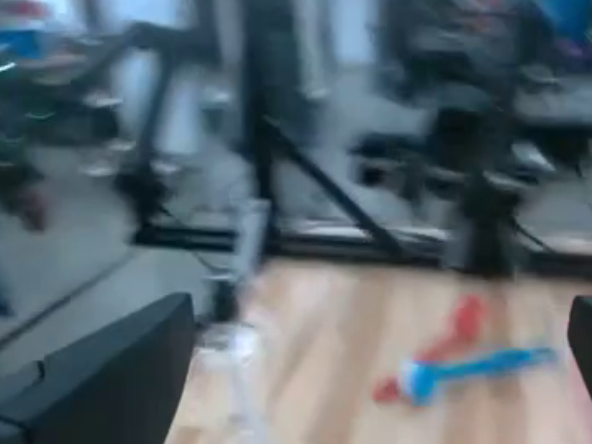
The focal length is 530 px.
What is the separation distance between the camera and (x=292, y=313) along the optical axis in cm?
65.1

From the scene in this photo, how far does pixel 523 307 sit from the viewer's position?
64.0 cm

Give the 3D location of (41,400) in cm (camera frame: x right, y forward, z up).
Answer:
(-3.0, 6.5, -2.1)

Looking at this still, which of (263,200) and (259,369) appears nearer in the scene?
(259,369)

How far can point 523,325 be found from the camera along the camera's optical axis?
23.92 inches

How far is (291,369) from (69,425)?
51.3cm

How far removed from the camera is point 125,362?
0.080 m

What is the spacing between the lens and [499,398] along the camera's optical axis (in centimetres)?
51.0

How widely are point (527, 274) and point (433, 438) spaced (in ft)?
1.076

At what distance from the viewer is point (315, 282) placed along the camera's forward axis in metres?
0.709

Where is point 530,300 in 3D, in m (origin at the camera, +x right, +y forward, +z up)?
(0.299, 0.653, -0.100)

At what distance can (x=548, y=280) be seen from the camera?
0.688m

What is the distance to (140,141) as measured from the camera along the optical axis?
0.948m

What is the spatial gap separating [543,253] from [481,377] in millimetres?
291

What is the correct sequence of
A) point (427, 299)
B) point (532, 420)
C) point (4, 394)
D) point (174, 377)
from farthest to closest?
point (427, 299), point (532, 420), point (174, 377), point (4, 394)

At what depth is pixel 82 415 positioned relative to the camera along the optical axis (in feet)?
0.229

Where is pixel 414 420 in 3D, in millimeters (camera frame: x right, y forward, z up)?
(112, 493, -188)

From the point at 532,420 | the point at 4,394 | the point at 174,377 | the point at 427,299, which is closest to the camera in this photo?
the point at 4,394

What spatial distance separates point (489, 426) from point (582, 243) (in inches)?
15.65

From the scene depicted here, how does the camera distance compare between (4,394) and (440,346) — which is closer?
(4,394)

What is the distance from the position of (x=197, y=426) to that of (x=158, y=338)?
449 millimetres

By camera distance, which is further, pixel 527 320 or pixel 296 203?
pixel 296 203
